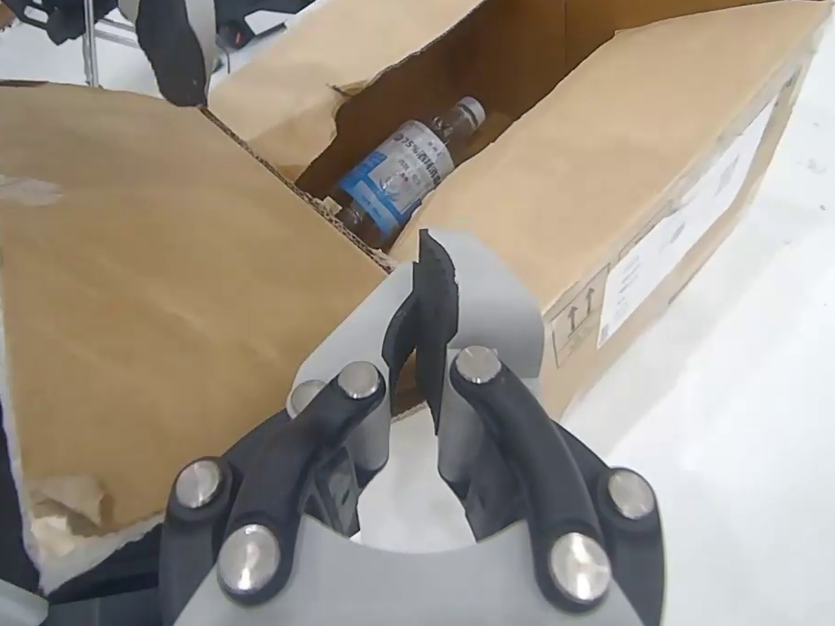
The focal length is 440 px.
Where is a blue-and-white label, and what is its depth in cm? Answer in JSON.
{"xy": [393, 179], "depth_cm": 35.8}
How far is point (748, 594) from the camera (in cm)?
20.9
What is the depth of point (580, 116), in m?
0.212
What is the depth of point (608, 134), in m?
0.196
